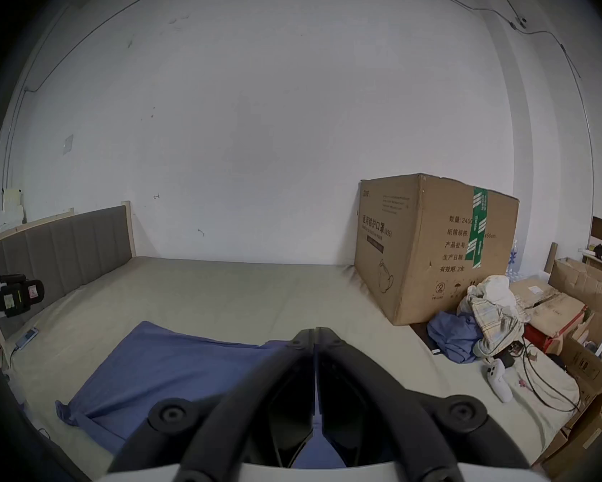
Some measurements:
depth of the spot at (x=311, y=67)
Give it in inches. around 36.0 inches
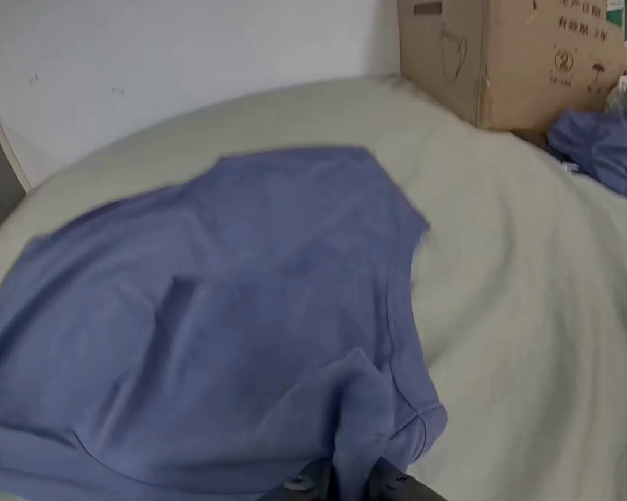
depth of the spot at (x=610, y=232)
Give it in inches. around 9.7 inches
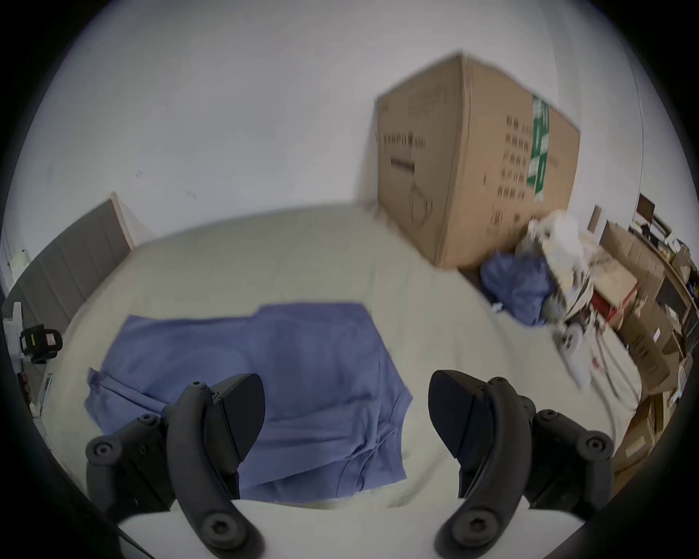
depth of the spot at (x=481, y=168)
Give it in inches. around 13.2 inches
